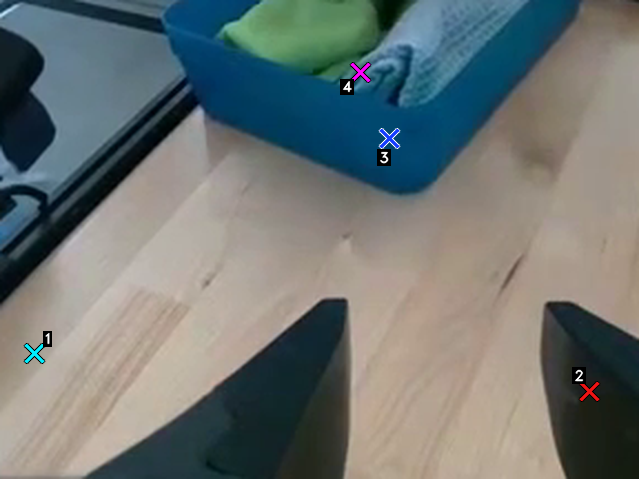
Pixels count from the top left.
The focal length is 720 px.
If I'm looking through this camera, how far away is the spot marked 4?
The z-distance from the camera to the spot marked 4 is 16.8 inches.
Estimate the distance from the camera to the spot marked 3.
The distance from the camera to the spot marked 3 is 14.5 inches.
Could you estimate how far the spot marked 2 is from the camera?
The camera sees the spot marked 2 at a depth of 3.3 inches.
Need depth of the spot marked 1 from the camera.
Seen from the camera, the spot marked 1 lies at a depth of 13.7 inches.
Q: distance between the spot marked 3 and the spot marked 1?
The spot marked 1 lies at a distance from the spot marked 3 of about 7.9 inches.
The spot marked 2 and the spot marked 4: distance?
A string stretched from the spot marked 2 to the spot marked 4 would measure 14.2 inches.
